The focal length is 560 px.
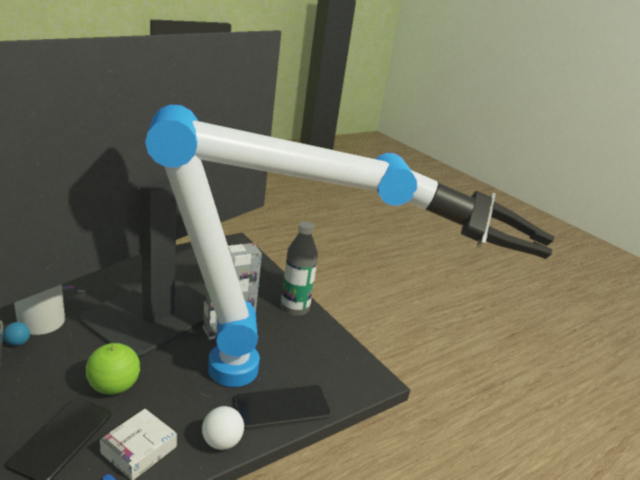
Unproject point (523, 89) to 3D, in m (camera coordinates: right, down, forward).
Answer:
(1.289, -0.954, 3.550)

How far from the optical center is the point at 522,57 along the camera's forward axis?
11.532 ft

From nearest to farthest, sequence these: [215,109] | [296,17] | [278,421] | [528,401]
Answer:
[278,421] < [215,109] < [528,401] < [296,17]

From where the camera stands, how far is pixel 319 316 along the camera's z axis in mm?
1155

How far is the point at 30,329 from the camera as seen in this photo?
3.230 feet

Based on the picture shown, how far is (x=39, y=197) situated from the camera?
31.16 inches

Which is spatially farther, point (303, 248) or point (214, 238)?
point (303, 248)

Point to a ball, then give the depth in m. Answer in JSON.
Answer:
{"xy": [16, 333], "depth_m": 0.938}

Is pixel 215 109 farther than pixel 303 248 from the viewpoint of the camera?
No

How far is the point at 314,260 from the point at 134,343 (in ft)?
1.20

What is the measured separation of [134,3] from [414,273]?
211.1 centimetres

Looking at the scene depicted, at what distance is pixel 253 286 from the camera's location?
3.379 feet

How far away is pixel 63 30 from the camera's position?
2930mm

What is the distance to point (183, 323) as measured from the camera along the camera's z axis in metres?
1.06

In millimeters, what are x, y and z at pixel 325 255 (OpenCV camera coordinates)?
(26, 75, 2697)

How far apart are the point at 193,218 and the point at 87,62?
0.26 m

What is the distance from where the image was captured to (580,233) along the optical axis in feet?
11.03

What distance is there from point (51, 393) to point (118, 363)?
123 millimetres
